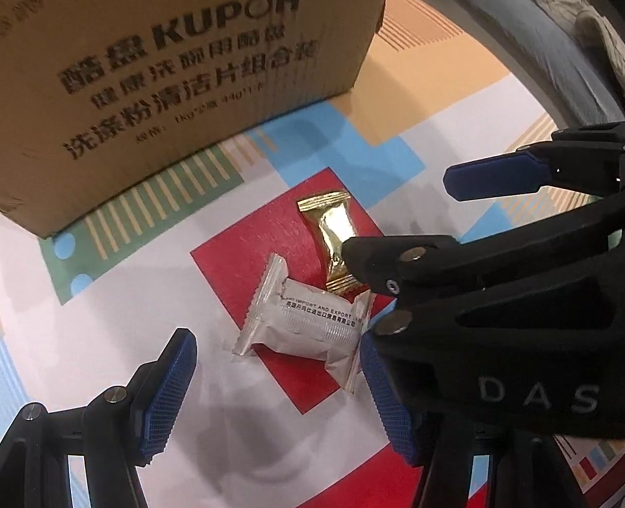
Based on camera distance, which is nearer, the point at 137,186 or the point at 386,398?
the point at 386,398

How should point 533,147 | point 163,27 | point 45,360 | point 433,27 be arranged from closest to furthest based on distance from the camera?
point 163,27
point 533,147
point 45,360
point 433,27

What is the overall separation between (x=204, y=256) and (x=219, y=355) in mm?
53

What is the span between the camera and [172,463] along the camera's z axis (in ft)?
0.413

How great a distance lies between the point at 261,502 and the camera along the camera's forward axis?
128 mm

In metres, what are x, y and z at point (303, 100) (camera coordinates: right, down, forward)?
(-0.004, -0.097, 0.181)

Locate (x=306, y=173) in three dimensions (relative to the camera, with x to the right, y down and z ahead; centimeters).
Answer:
(-0.3, -4.7, 18.0)

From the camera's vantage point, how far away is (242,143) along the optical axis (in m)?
0.179

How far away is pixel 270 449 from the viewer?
13.7cm

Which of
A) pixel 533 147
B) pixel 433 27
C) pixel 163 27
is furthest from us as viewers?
pixel 433 27

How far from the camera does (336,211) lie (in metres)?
0.165

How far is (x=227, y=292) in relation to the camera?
0.155 meters

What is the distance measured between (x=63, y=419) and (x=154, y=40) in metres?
0.131

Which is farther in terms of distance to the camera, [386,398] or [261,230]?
[261,230]

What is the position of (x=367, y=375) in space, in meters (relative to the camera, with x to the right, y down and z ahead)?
(0.021, 0.044, 0.108)

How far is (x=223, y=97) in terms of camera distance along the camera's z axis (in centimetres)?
13.7

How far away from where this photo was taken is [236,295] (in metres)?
0.156

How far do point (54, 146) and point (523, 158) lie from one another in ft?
0.651

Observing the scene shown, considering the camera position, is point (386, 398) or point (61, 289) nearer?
point (386, 398)

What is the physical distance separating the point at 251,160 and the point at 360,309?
105 millimetres

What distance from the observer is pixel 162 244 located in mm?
155

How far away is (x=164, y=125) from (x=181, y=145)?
23 mm

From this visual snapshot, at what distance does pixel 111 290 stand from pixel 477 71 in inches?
14.49
